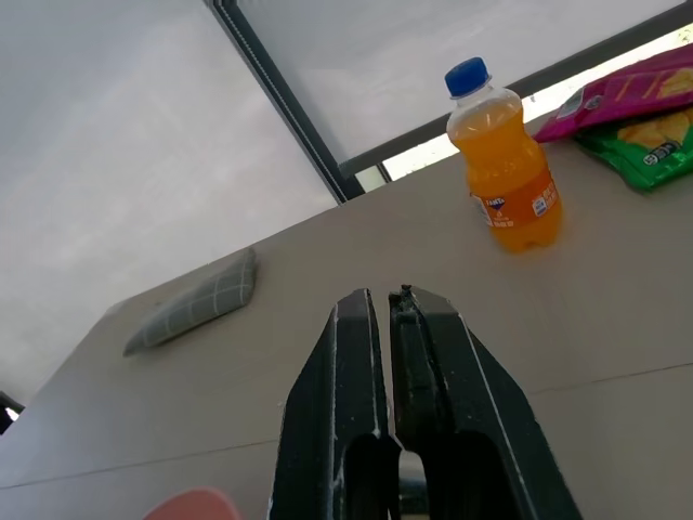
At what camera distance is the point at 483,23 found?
609mm

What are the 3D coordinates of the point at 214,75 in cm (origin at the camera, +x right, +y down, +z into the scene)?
(-23.1, -33.4, 77.0)

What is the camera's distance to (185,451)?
0.399 meters

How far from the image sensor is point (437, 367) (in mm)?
68

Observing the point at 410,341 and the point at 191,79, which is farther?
the point at 191,79

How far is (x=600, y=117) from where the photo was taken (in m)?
0.381

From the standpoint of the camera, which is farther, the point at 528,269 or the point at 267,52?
the point at 267,52

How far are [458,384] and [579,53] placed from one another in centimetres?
68.4

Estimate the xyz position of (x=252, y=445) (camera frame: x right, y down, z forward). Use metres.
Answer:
(-0.075, 0.155, 0.356)

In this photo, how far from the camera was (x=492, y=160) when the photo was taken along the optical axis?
1.058ft

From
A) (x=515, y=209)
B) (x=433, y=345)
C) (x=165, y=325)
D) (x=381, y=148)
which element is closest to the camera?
(x=433, y=345)

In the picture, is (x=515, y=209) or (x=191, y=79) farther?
(x=191, y=79)

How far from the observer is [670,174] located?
0.324 m

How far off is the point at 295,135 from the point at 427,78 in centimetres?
25.4

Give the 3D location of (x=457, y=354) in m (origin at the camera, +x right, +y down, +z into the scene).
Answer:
(0.019, 0.015, 0.070)

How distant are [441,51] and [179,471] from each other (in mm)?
645

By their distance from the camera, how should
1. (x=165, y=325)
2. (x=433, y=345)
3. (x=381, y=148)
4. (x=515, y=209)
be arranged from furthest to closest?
(x=381, y=148) → (x=165, y=325) → (x=515, y=209) → (x=433, y=345)

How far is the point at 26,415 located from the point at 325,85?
0.746 metres

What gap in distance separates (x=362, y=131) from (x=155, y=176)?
46.2cm

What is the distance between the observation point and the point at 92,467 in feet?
1.532

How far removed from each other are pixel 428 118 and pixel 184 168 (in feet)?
1.655

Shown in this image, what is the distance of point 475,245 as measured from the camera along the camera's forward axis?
0.400 m

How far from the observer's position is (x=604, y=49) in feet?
1.879
